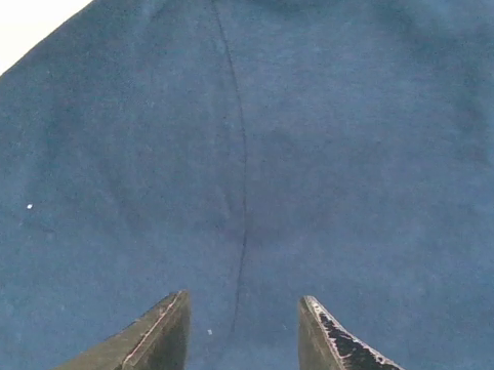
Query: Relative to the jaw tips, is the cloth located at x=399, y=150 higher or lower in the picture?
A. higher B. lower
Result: A. higher
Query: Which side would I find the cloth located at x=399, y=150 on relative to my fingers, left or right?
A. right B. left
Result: A. right
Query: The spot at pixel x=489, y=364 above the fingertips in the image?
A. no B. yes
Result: A. no
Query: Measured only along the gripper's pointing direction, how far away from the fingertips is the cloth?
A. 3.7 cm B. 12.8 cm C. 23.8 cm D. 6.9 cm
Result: D. 6.9 cm
